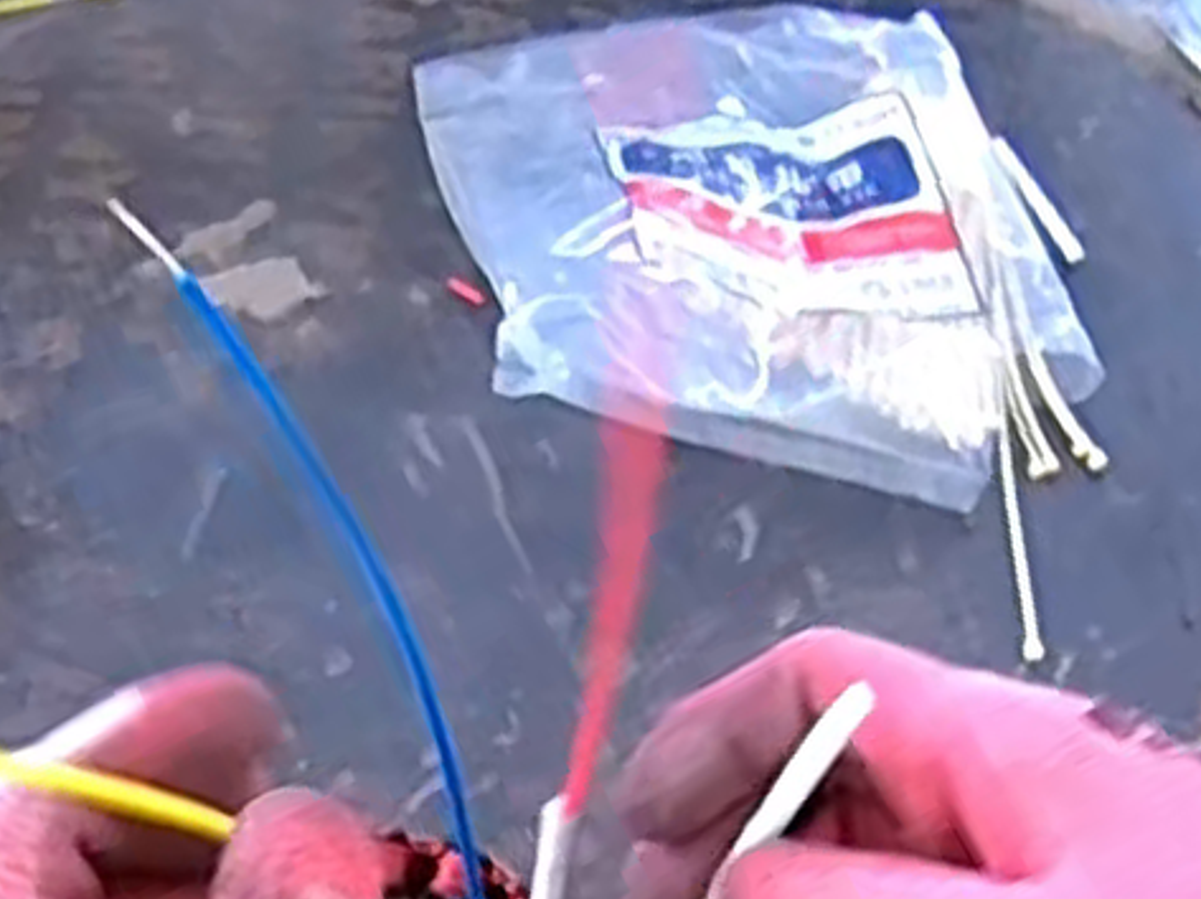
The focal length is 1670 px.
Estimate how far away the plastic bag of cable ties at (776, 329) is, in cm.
55.1
